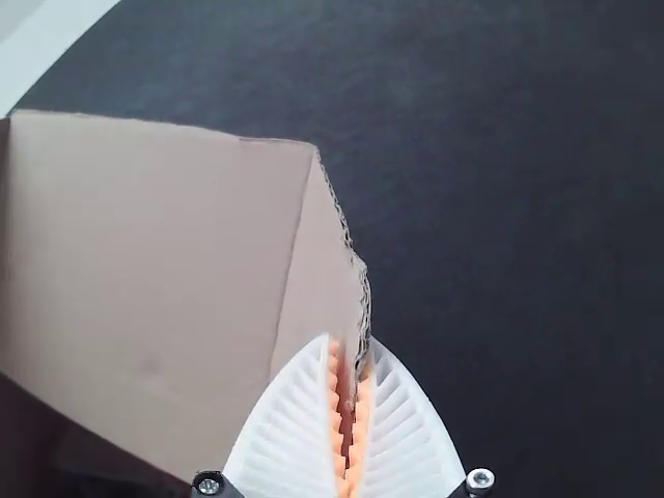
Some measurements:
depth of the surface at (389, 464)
~110 mm
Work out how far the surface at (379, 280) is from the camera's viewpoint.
~346 mm
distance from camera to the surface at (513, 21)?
~495 mm
